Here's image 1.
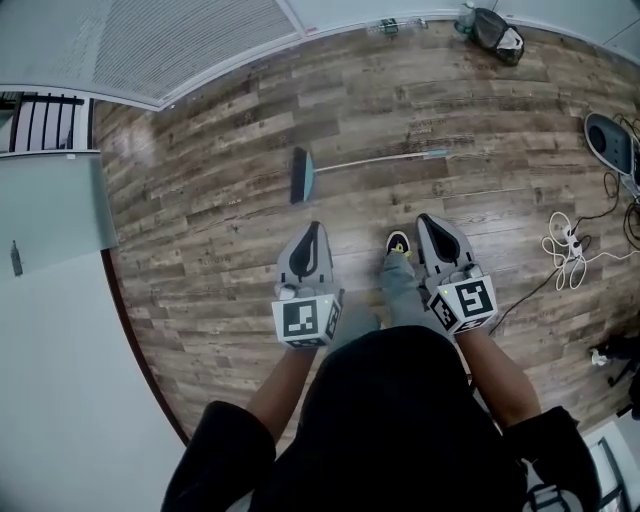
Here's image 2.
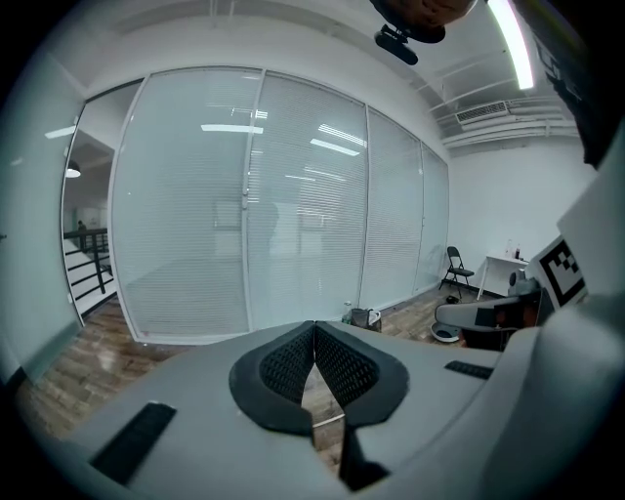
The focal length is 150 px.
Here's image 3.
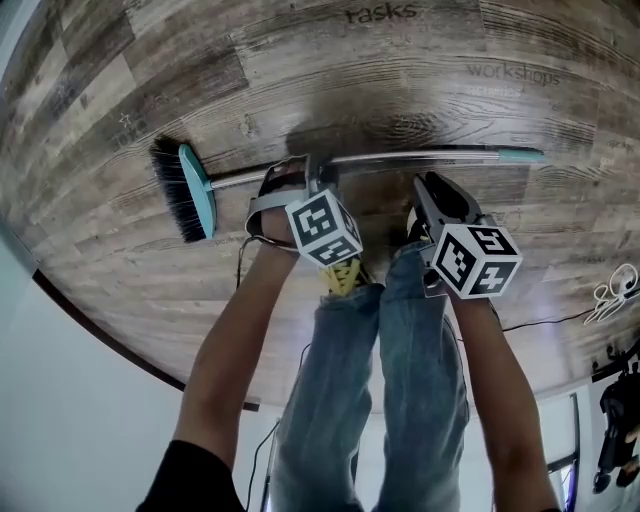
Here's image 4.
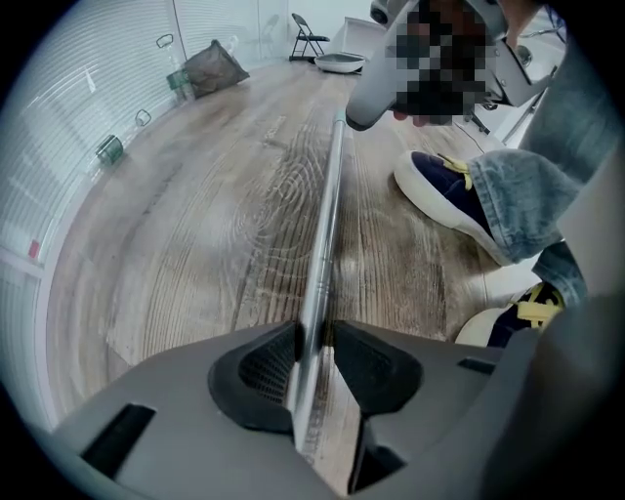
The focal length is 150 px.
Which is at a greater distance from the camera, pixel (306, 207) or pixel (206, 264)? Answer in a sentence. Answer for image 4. Of pixel (306, 207) and pixel (206, 264), the more remote from the camera is pixel (306, 207).
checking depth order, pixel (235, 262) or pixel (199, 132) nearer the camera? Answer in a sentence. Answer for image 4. Between pixel (235, 262) and pixel (199, 132), the lens is nearest to pixel (235, 262).
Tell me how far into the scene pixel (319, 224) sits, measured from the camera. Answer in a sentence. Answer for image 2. The estimated depth of pixel (319, 224) from the camera is 1.220 m.
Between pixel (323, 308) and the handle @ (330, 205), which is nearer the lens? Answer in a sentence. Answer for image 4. The handle @ (330, 205) and pixel (323, 308) differ in depth, and the closer of them is pixel (323, 308).
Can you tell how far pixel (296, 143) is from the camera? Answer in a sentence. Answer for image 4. Seen from the camera, pixel (296, 143) lies at a depth of 0.192 m.
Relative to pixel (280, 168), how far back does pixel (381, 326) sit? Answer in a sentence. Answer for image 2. The camera's distance to pixel (381, 326) is greater than its distance to pixel (280, 168) by 0.306 m.
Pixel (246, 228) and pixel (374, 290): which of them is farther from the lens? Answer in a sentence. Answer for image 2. From the camera's viewpoint, the farther of pixel (246, 228) and pixel (374, 290) is pixel (374, 290).
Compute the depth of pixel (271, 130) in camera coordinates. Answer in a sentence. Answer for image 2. The camera's distance to pixel (271, 130) comes out to 0.939 m.
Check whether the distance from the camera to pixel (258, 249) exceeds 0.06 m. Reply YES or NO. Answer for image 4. YES
